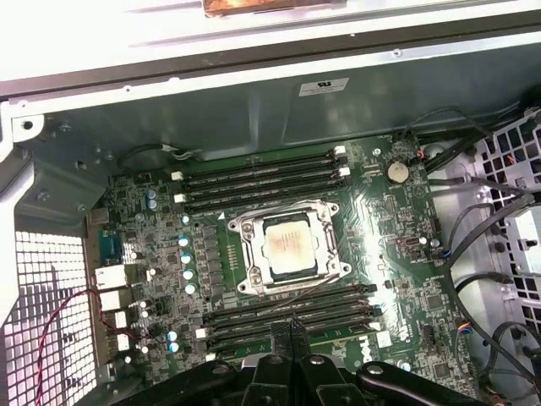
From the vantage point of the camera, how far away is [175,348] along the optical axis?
27.9 cm

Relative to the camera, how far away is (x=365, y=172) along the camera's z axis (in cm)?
31.8

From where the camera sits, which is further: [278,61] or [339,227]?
[339,227]

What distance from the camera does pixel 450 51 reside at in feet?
0.571

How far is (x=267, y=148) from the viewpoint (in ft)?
1.017

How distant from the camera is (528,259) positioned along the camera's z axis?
229mm

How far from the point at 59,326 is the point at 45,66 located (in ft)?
0.892

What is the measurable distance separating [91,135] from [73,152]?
16mm

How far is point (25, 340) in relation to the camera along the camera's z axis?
0.590 feet

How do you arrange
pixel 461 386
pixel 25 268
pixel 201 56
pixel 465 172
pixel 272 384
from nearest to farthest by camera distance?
pixel 272 384 → pixel 201 56 → pixel 25 268 → pixel 461 386 → pixel 465 172

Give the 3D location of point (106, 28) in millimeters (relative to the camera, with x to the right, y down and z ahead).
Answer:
(-170, -187, 348)

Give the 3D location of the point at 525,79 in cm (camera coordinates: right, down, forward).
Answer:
(19.7, -9.7, 25.5)

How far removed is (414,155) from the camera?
32.3 cm

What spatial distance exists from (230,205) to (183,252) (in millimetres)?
59

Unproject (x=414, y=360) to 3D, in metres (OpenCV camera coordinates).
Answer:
(0.129, 0.137, 0.294)

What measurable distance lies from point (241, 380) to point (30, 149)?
6.08 inches

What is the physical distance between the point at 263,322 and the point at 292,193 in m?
0.117

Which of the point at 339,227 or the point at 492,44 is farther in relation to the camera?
the point at 339,227

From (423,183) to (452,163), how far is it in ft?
0.169

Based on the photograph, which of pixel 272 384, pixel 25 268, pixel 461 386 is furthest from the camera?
pixel 461 386

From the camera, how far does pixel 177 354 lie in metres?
0.286

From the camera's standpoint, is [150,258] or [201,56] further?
[150,258]

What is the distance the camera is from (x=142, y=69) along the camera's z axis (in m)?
0.165
